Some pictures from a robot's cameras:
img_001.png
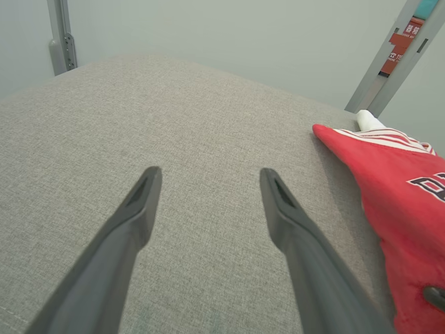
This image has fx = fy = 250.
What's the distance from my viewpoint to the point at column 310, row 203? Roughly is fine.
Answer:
24 cm.
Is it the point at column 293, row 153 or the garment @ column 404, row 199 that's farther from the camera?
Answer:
The point at column 293, row 153.
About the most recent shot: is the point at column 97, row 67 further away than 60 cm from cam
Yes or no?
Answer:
No.
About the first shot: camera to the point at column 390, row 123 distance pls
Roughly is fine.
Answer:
75 cm.
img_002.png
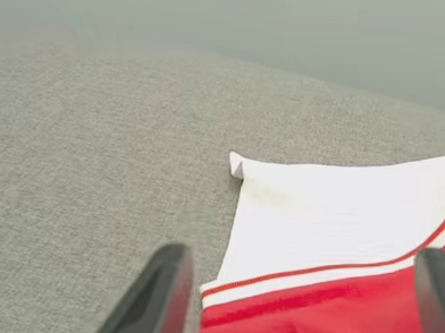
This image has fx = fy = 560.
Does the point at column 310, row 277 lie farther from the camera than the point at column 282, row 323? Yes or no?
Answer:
Yes.
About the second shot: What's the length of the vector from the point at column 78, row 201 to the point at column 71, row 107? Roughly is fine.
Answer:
10 cm.
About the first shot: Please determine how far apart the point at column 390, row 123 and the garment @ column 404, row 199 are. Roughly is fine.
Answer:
67 cm.
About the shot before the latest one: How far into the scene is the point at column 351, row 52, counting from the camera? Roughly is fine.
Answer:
67 cm.
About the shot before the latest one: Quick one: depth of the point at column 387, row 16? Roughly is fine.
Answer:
60 cm.
